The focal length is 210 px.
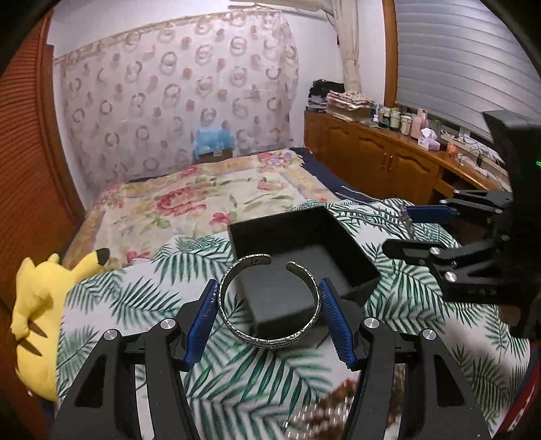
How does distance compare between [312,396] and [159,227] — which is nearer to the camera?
[312,396]

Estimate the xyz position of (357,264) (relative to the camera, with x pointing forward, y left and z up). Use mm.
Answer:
(214, -96, -38)

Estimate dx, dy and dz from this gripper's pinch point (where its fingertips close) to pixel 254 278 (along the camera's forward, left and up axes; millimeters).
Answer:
(117, 19, -23)

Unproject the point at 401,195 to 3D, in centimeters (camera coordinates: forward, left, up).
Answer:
(118.2, -88.1, 23.1)

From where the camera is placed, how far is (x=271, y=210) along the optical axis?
2.838ft

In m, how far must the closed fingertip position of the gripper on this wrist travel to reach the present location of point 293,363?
0.103

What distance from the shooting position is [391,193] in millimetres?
1272

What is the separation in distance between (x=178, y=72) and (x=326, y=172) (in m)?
1.523

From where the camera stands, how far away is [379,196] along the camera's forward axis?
1.384 meters

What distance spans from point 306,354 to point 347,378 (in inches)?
1.92

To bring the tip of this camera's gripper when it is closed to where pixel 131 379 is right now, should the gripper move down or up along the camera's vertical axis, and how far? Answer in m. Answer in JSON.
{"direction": "down", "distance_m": 0.023}

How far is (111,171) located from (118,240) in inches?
52.38

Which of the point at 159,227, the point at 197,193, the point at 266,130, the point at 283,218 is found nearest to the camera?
the point at 283,218

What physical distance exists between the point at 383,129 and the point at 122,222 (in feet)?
5.912

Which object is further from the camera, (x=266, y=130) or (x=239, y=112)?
(x=266, y=130)

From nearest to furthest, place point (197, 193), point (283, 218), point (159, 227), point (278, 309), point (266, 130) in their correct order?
1. point (278, 309)
2. point (283, 218)
3. point (159, 227)
4. point (197, 193)
5. point (266, 130)

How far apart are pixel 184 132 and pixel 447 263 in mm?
2011

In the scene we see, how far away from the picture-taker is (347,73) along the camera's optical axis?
147.8cm

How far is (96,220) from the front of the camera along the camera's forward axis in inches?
30.53

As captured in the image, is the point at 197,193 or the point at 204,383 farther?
the point at 197,193

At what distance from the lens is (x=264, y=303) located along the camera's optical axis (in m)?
0.219

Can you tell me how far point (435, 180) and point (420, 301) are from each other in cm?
110.3

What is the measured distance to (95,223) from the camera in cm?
75.7

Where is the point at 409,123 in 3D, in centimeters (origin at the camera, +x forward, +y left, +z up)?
(115.8, -104.9, 81.0)

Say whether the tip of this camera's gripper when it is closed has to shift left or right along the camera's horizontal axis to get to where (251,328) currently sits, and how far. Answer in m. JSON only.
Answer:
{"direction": "left", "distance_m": 0.019}

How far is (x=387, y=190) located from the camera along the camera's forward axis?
1.291 meters

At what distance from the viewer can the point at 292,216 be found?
0.258 meters
